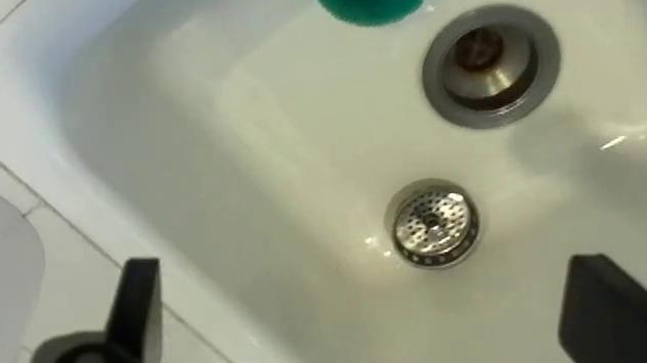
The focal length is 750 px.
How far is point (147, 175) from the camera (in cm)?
54.3
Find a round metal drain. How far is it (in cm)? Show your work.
Position in the image: (432, 224)
Endpoints: (418, 182), (450, 265)
Size in the image = sqrt((450 - 418)**2 + (265 - 182)**2) = 89 px
Real size ~ 8.6 cm
Depth = focal length * real size / size in the image = 750 * 8.6 / 89 = 72.5 cm
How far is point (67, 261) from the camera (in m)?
0.511
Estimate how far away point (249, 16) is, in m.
0.618
